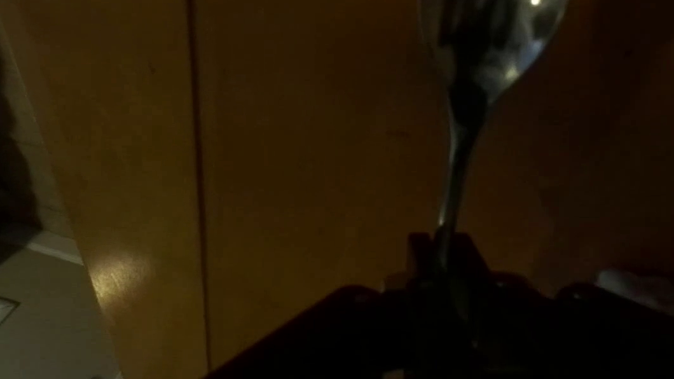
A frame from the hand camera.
### So how far is the silver spoon at [470, 99] from point [142, 100]?
(A) 141 millimeters
(B) 304 millimeters
A

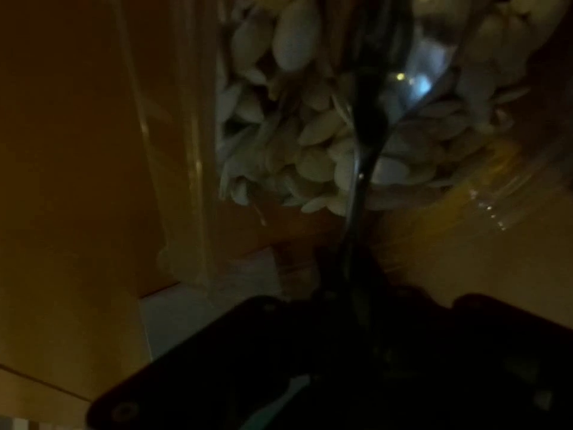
### So how far is point [228, 285] from point [19, 325]?
(A) 43 millimeters
(B) 269 millimeters
(C) 146 millimeters
(D) 79 millimeters
C

